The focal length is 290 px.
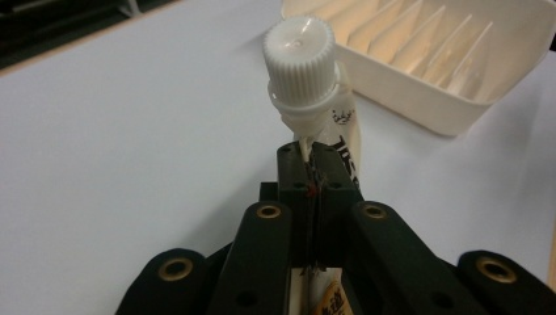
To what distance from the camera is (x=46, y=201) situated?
0.211 metres

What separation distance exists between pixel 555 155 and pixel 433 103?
133mm

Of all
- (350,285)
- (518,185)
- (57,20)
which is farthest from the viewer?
(57,20)

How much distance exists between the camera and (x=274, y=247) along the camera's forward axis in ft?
0.198

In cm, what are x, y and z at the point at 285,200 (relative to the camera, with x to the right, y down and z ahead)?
(0.2, 1.2, 8.1)

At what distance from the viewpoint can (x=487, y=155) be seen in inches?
10.27

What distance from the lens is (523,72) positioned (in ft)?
0.708

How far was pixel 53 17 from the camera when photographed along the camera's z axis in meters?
1.654

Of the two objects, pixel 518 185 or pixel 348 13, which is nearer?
pixel 518 185

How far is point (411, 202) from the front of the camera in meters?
0.226

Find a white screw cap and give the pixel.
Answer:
(302, 55)

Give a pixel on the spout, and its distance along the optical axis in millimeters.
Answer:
[304,147], 102 millimeters

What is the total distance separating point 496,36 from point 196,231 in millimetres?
347

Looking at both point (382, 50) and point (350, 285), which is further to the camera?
point (382, 50)

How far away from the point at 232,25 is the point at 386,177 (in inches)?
11.41

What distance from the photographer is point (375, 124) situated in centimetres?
27.9

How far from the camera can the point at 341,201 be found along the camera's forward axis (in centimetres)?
8.0

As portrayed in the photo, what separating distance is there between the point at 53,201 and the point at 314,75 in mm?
230

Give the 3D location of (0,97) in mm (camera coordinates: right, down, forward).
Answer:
(-272, -59, 277)
